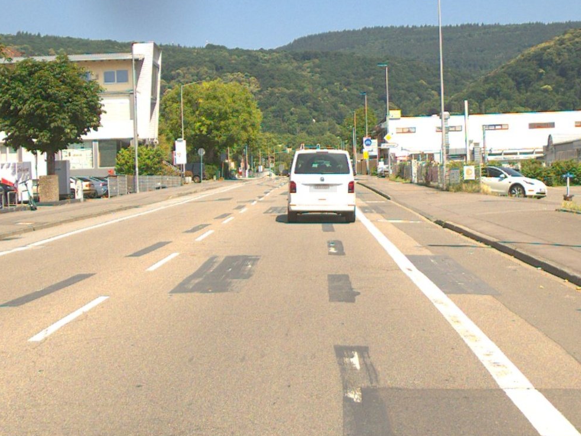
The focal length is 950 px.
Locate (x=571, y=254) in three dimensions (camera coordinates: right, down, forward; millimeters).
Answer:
(4445, 539, 15038)

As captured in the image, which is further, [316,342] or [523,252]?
[523,252]

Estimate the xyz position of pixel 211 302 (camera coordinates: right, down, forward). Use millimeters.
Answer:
(-908, 917, 11050)

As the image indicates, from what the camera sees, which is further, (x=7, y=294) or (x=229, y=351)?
(x=7, y=294)

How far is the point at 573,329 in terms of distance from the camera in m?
9.11

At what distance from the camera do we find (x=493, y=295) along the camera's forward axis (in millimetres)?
11541

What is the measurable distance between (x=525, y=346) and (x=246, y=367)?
2433mm

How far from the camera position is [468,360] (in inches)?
303

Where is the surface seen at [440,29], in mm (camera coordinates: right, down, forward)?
(7312, -8751, 46160)

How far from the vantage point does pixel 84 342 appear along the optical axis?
8773mm

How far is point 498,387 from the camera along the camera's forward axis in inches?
268

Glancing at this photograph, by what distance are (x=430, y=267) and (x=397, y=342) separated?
6647mm

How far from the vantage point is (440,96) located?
4608 centimetres

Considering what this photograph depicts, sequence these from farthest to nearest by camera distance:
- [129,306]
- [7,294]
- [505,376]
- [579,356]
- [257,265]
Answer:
[257,265] → [7,294] → [129,306] → [579,356] → [505,376]

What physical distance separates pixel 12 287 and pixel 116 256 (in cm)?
438

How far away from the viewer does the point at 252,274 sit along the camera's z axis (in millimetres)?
13955

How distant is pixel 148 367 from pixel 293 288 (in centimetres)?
479

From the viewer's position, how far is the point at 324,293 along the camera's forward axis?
11.7 meters

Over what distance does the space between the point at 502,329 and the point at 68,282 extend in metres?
6.97

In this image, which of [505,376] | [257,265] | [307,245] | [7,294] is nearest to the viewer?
[505,376]

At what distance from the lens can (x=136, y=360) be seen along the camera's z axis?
25.6ft

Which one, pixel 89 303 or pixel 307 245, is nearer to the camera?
pixel 89 303

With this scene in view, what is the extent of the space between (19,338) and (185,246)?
10473mm
